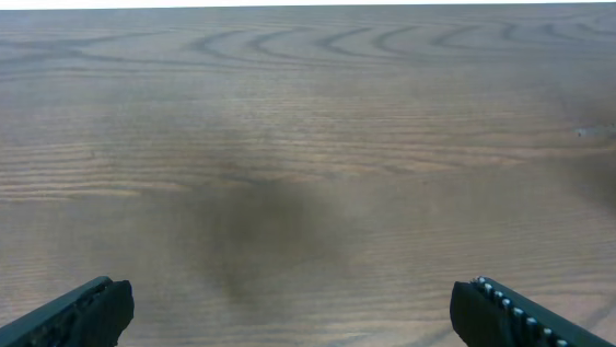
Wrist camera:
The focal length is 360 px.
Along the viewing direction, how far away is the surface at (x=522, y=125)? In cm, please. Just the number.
53.0
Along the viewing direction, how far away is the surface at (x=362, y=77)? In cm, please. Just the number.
54.4
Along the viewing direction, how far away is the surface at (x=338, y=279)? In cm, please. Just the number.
38.5
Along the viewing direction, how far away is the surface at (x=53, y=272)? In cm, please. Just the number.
35.4
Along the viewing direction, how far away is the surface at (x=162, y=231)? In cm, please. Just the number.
38.9
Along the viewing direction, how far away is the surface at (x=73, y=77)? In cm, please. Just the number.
48.6
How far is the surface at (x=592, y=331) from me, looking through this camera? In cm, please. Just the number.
38.9
